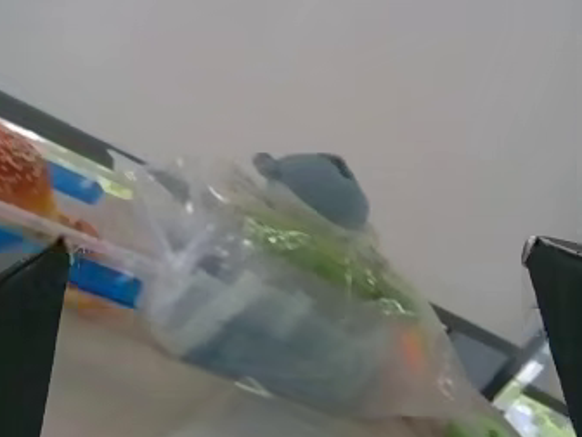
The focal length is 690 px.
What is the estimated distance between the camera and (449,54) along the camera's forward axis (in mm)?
871

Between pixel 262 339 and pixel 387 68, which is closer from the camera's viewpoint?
pixel 262 339

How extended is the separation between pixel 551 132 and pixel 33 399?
992 millimetres

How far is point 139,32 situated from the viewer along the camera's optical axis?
711mm

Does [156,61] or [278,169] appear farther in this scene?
[156,61]

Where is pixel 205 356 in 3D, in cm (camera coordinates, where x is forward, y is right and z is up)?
(45.8, -5.8, -9.3)

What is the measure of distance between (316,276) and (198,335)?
89mm

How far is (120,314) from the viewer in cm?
43.7

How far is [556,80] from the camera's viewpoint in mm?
942

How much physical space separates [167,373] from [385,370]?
182 millimetres

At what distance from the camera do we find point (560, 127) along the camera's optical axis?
38.77 inches

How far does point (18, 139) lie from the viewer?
1.374 ft

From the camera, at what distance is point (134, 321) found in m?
0.457

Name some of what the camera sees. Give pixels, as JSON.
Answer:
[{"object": "lumpy clear bag", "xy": [279, 286]}]

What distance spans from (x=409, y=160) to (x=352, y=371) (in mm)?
463

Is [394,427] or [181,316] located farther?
[394,427]

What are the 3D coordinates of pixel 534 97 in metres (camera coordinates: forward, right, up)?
(0.943, 0.326, 0.162)

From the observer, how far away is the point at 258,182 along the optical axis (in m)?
0.466
